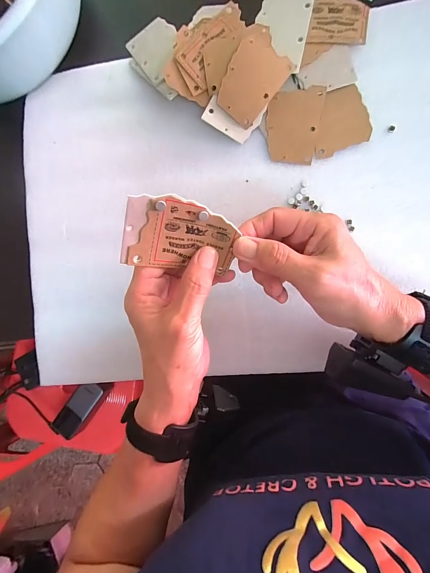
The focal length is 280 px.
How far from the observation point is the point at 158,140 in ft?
1.012

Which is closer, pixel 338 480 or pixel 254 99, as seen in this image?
pixel 338 480

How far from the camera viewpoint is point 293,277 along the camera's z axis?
195 millimetres

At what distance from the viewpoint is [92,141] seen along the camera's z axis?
0.320 metres

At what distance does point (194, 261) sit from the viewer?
20.8cm

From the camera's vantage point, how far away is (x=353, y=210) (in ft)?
0.937

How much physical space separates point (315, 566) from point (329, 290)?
160 mm

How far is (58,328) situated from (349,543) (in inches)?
13.30

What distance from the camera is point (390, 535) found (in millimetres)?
162

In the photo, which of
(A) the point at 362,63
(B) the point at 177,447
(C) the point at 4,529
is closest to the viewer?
(B) the point at 177,447

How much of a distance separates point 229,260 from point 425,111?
25.8 cm

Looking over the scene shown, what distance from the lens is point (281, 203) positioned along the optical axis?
294 millimetres

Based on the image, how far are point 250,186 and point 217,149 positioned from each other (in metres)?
0.054

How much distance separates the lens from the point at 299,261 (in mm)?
192

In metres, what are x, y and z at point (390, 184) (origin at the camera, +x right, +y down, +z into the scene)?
(0.180, -0.104, 0.284)

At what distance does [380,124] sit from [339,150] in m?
0.047

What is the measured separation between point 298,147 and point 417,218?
0.467 ft

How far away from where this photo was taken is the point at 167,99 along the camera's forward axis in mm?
300

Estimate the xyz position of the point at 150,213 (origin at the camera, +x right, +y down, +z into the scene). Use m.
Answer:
(-0.043, -0.049, 0.188)

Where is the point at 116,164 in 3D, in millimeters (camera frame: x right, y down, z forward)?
(-113, -140, 318)

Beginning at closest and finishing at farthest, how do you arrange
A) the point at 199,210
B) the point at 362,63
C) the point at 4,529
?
the point at 199,210 < the point at 362,63 < the point at 4,529

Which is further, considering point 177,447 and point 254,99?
point 254,99

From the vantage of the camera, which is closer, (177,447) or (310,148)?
(177,447)
